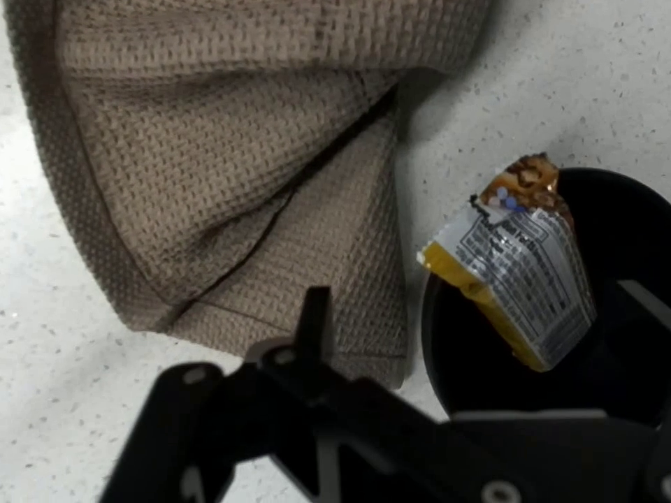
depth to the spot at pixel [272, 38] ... 159 millimetres
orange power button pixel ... not found
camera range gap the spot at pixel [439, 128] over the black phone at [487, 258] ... not in this picture
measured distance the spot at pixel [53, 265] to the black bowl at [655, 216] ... 253 millimetres
